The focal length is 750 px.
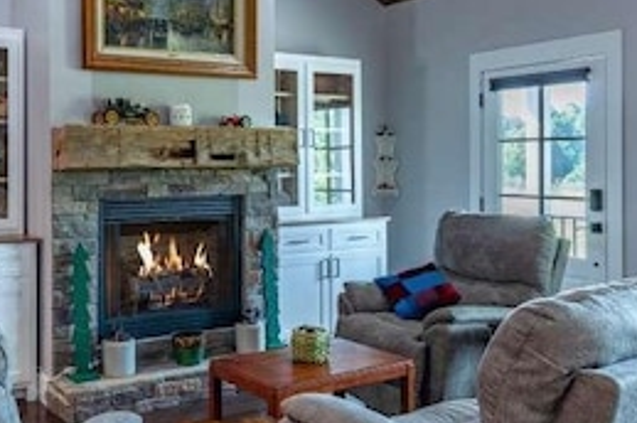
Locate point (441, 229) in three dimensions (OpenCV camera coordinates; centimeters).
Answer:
(72, 10, 496)

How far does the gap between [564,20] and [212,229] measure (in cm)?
284

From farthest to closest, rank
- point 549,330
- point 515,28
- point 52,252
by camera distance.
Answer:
point 515,28 → point 52,252 → point 549,330

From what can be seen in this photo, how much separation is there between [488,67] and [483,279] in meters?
2.02

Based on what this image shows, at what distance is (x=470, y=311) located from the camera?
405 cm

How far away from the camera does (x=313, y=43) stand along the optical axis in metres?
6.16

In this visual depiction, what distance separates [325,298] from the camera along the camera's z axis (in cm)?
563

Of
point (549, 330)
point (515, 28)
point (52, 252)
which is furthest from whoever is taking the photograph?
point (515, 28)

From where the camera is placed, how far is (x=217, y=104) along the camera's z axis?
4686mm

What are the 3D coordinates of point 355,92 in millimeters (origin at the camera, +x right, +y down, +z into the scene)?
(255, -939, 6011)

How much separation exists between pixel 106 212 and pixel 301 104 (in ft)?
6.48

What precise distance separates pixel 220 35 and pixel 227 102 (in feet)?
1.38

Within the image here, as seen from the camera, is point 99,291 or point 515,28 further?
point 515,28

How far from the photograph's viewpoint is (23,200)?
428 cm

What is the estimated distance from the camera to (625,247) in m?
5.41

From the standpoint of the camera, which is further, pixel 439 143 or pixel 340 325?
pixel 439 143

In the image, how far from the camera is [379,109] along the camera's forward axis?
6690 mm

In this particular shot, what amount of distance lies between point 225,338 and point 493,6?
127 inches

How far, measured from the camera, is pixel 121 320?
435 cm

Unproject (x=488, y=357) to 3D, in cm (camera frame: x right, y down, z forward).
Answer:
(36, 32, 185)

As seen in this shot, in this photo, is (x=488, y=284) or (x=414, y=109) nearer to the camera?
(x=488, y=284)

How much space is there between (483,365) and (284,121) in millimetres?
3987

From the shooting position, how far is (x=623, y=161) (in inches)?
211
